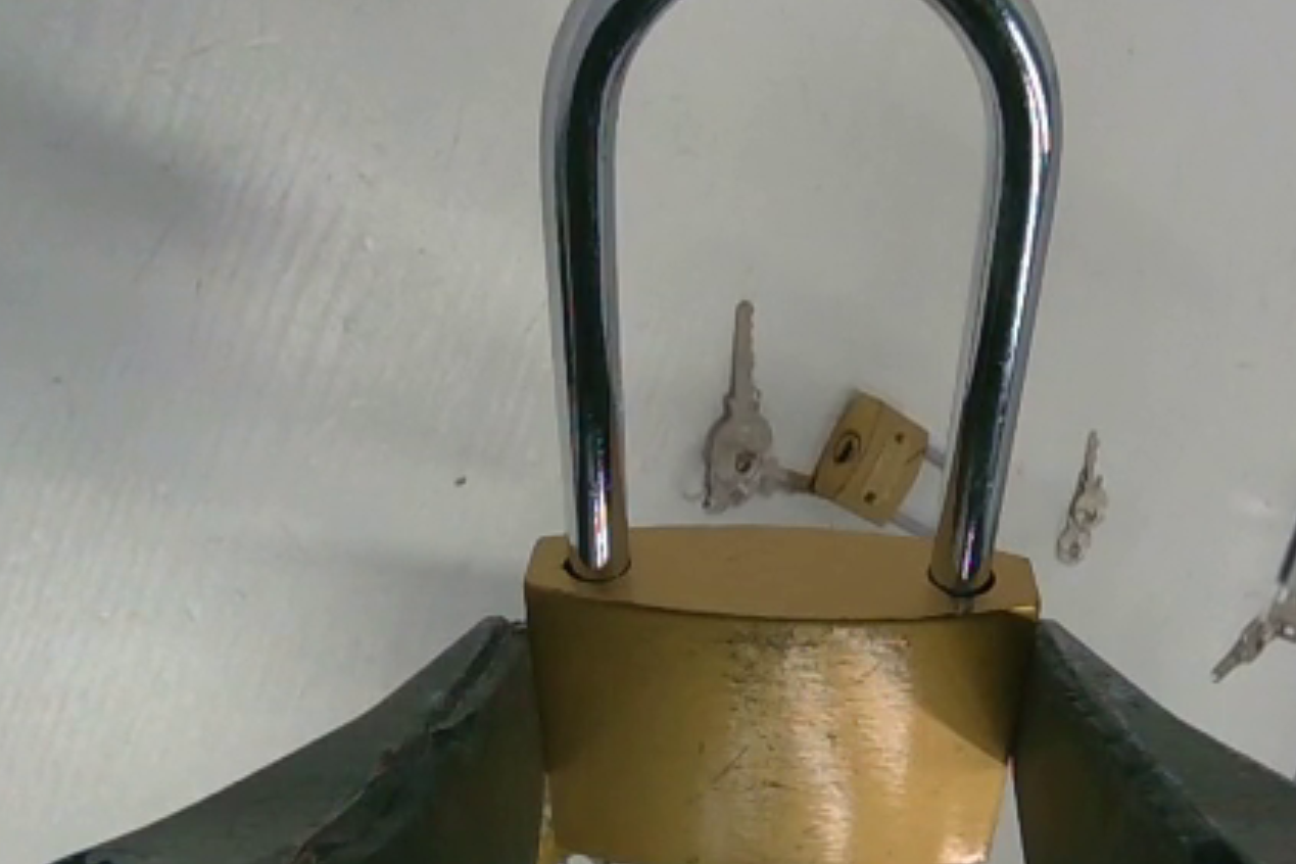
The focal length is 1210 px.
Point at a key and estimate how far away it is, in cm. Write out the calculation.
Position in the image: (739, 464)
Endpoints: (742, 301), (742, 500)
Size in pixels = 500 - 301 = 199 px
True size ≈ 4.9 cm
Distance = focal length · true size / size in pixels = 1210 · 4.9 / 199 = 29.8 cm
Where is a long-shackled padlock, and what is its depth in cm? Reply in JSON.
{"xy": [779, 703], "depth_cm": 13.3}
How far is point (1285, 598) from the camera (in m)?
0.583
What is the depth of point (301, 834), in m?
0.081
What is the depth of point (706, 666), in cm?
13.1
